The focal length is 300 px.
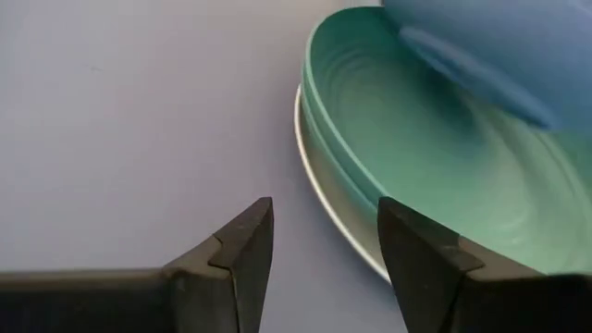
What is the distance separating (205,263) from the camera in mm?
62

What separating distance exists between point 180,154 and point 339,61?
0.127 m

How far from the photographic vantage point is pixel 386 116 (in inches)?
8.84

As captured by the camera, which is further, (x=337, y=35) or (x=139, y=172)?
(x=337, y=35)

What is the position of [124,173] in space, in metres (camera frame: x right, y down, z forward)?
(-0.095, 0.003, 0.166)

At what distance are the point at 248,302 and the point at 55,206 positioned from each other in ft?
0.433

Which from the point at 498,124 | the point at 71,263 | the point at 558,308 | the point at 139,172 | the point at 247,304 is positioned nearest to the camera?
the point at 558,308

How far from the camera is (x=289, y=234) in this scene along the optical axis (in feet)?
0.566

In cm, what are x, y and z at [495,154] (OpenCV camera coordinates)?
(15.8, -1.0, 23.4)

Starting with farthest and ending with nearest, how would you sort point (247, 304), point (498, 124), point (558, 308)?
point (498, 124) > point (247, 304) > point (558, 308)

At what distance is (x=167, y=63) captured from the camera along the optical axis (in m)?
0.223

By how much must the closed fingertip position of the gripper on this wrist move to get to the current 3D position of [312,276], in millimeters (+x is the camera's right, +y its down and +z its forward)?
(-1, 40, 54)

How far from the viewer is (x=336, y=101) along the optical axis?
8.17 inches

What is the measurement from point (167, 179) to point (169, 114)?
51 millimetres

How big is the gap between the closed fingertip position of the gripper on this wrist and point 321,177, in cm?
5.6

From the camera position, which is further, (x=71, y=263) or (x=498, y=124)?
(x=498, y=124)

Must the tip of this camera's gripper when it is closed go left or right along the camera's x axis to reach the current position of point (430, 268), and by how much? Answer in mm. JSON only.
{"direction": "right", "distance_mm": 22}

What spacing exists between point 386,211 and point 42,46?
24.3 cm

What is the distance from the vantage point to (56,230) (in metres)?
0.141

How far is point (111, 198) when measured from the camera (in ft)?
0.514

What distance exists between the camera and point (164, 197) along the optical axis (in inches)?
6.49

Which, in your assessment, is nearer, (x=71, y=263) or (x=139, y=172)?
(x=71, y=263)

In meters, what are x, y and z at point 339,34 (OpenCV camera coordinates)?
(0.031, -0.094, 0.211)

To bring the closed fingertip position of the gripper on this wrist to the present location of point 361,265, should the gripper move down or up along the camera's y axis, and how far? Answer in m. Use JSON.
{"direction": "down", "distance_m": 0.038}

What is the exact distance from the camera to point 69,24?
0.713ft

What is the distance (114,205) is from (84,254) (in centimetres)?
2.7

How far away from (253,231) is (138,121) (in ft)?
0.486
